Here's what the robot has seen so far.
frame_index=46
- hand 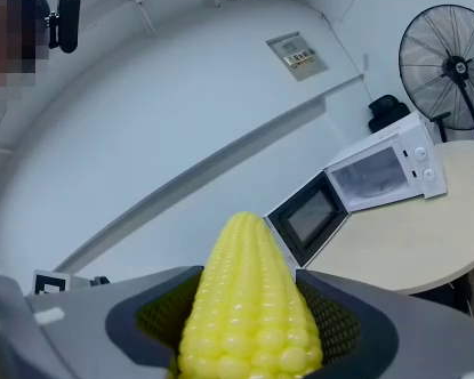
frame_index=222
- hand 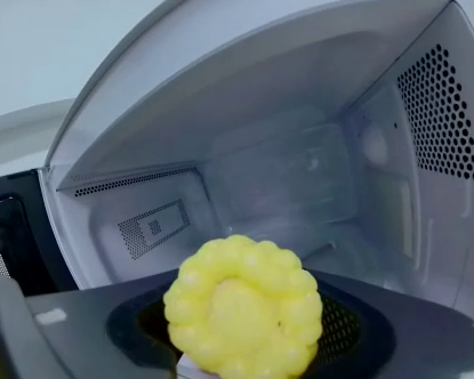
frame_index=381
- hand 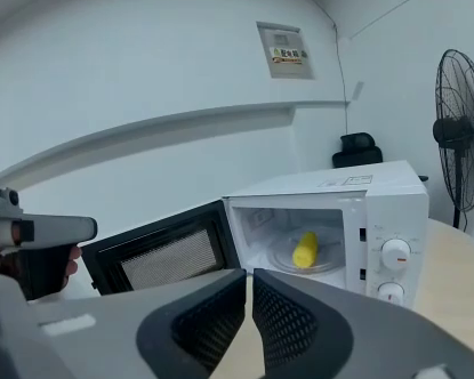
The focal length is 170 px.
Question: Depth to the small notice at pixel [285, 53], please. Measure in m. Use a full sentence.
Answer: The z-distance from the camera to the small notice at pixel [285, 53] is 1.21 metres.

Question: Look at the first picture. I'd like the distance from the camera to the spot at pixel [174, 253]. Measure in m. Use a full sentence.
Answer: The z-distance from the camera to the spot at pixel [174, 253] is 1.45 metres.

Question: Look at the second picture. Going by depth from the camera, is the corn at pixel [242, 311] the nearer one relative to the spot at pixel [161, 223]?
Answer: Yep.

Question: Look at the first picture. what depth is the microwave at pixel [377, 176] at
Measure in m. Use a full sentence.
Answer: Measured from the camera, the microwave at pixel [377, 176] is 0.72 metres away.

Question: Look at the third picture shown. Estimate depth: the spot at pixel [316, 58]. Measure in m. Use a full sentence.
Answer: In camera coordinates, the spot at pixel [316, 58] has a depth of 1.25 metres.

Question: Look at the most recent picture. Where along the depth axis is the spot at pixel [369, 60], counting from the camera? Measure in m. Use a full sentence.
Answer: In camera coordinates, the spot at pixel [369, 60] has a depth of 1.07 metres.

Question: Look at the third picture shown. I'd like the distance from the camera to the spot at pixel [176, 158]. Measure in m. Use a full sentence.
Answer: The spot at pixel [176, 158] has a depth from the camera of 1.17 metres.

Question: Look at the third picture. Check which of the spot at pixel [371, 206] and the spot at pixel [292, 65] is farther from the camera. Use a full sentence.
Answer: Checking the spot at pixel [371, 206] against the spot at pixel [292, 65], the farther from the camera turns out to be the spot at pixel [292, 65].

